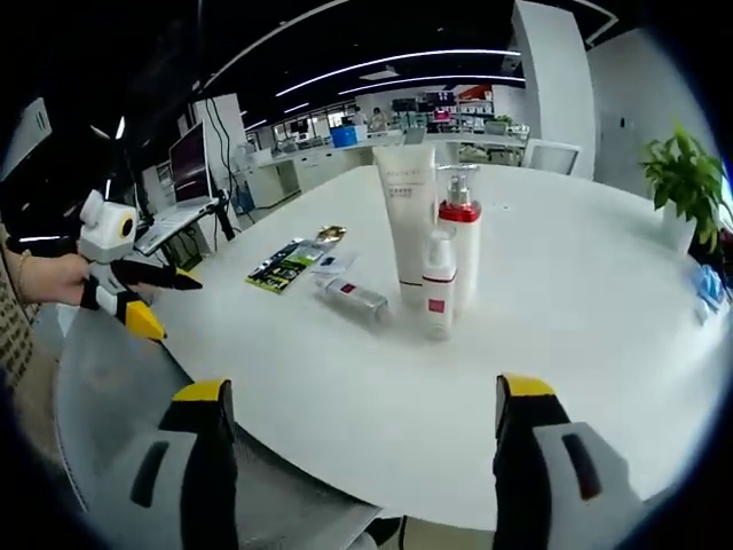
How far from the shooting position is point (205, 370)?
9.94 inches

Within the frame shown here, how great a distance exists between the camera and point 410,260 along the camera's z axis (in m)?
0.26

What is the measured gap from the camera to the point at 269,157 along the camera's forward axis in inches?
132.32

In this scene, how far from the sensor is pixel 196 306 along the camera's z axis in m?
0.38

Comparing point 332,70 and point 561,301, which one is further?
point 332,70

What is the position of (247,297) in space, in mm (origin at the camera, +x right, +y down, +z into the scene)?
(-197, 38, 377)

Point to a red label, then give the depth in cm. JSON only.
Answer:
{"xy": [435, 304], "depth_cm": 21.4}

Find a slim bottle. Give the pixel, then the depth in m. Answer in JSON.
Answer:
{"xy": [353, 298], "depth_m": 0.283}

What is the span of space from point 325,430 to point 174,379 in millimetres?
244

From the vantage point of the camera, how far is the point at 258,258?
494 millimetres

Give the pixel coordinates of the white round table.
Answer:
[596,344]

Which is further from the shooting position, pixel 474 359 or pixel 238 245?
pixel 238 245

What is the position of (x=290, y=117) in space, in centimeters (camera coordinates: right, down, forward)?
(-174.1, -374.6, 466.1)

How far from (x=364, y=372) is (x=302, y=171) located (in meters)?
3.18

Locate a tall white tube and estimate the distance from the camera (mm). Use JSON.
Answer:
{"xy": [409, 218], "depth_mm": 233}

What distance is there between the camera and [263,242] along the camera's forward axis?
1.838 ft

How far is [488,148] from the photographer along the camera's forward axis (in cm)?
341.5

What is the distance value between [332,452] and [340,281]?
0.682ft

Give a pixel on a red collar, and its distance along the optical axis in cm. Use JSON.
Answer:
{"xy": [460, 213], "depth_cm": 19.8}

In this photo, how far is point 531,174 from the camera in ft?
2.38

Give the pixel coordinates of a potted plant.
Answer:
(687, 172)

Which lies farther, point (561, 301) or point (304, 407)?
point (561, 301)

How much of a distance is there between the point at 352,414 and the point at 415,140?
221.7 centimetres
